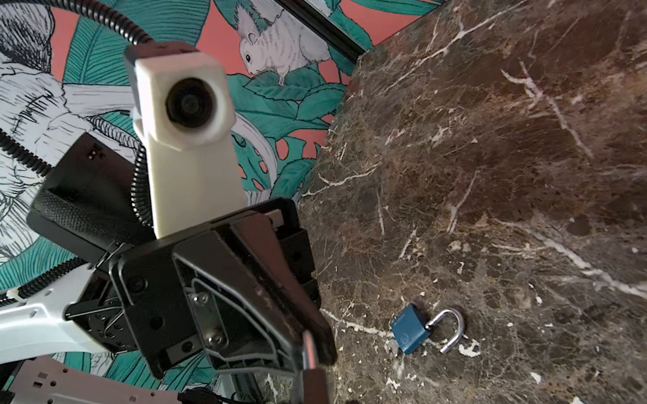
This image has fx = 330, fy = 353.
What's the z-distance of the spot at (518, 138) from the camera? From the viewpoint of this photo, the spot at (518, 138) is 34.5 centimetres away.
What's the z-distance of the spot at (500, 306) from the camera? From the viewpoint of this photo, the spot at (500, 306) is 28.4 centimetres away.
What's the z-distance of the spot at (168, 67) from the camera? From the viewpoint of this photo, the spot at (168, 67) is 13.2 centimetres away.
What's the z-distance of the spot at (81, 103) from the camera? From the viewpoint of this photo, the spot at (81, 103) is 64.6 centimetres away.
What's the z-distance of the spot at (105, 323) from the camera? From the viewpoint of this photo, the spot at (105, 323) is 24.7 centimetres away.
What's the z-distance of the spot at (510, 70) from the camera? From the viewpoint of this photo, the spot at (510, 70) is 39.5 centimetres away.
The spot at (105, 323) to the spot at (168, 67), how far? The spot at (105, 323) and the spot at (168, 67) sit about 21.0 centimetres from each other.
